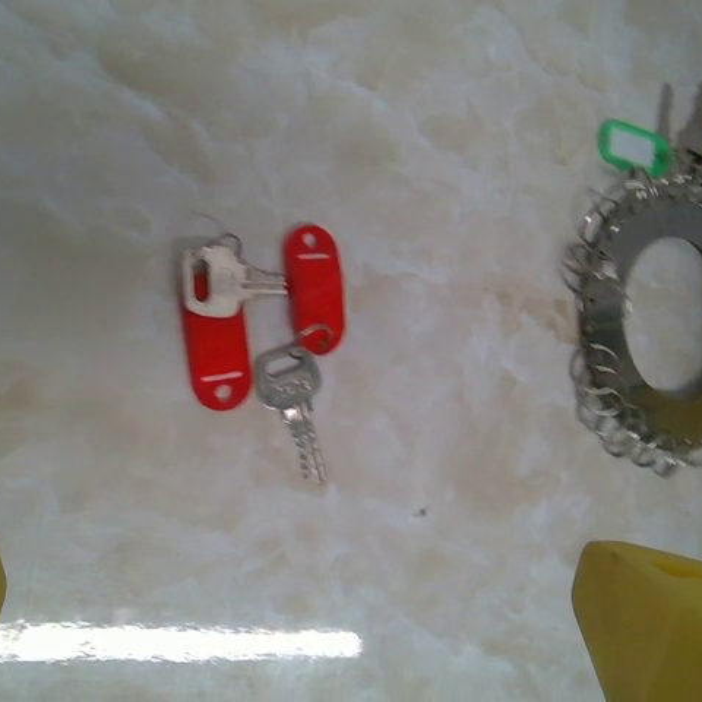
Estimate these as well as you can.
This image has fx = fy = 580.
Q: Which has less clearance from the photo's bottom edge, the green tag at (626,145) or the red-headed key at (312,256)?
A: the red-headed key
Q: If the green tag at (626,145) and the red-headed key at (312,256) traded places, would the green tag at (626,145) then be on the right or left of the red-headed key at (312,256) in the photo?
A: left
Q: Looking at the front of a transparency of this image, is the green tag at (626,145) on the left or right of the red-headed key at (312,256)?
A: right
